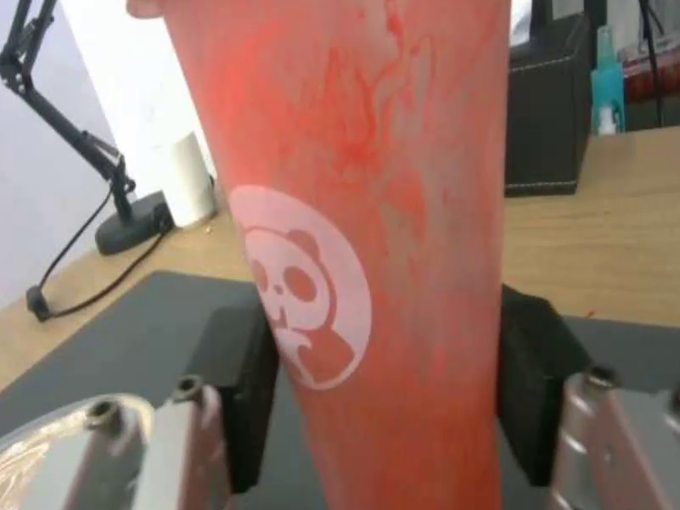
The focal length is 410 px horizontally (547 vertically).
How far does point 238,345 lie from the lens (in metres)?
0.102

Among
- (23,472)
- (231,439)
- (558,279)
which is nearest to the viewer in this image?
(231,439)

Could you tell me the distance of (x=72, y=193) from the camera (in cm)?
101.0

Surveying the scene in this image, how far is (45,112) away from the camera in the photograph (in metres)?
0.678

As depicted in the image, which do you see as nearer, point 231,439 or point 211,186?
point 231,439

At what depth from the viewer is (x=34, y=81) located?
934 mm

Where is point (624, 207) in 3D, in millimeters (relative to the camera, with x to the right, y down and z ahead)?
(228, -29, 326)

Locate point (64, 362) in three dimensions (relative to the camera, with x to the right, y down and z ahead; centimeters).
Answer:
(-28.4, 8.3, 42.0)

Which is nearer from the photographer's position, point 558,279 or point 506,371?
point 506,371

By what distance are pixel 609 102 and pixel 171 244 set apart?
69.2 centimetres

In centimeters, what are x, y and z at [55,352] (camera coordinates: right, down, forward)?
(-30.9, 8.0, 44.2)

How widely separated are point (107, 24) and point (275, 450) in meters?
0.920

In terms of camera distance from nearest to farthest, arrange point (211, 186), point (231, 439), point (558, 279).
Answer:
point (231, 439), point (558, 279), point (211, 186)

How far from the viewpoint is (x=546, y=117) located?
350mm

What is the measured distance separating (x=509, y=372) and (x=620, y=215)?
28.5 cm

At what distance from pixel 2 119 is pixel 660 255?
1.177 m

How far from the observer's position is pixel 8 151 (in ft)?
3.028

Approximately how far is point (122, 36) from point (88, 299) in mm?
550

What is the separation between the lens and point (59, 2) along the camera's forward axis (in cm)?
92.7

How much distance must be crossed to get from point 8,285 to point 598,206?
3.875 feet

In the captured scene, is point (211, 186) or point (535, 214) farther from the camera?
point (211, 186)

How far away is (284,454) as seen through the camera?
24.4cm

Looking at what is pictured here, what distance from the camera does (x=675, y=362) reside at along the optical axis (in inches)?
8.23
